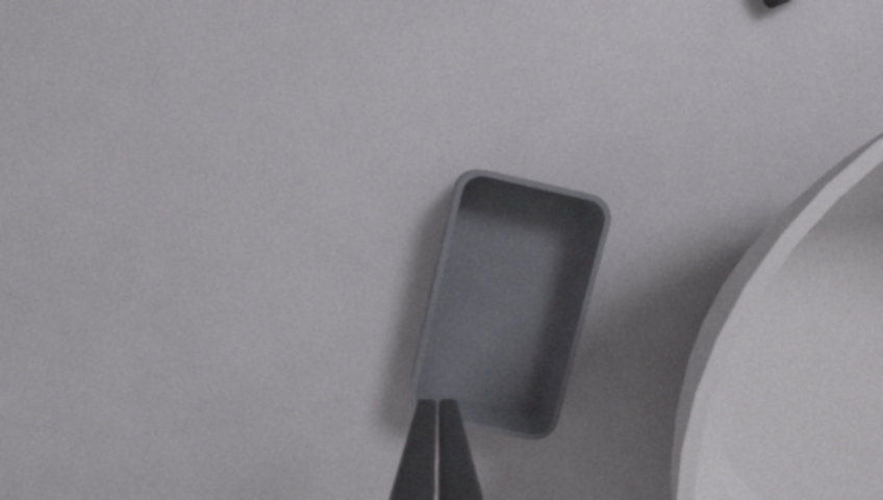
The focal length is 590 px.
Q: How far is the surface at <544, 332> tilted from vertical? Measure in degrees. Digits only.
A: 90
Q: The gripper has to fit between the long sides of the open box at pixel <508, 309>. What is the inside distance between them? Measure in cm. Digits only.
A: 6
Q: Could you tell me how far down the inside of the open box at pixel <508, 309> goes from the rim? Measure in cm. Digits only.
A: 2
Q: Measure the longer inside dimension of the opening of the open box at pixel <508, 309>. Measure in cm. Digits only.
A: 9
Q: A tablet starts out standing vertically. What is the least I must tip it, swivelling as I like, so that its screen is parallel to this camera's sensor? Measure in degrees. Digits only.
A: 82
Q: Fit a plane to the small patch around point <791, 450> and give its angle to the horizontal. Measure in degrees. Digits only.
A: 0
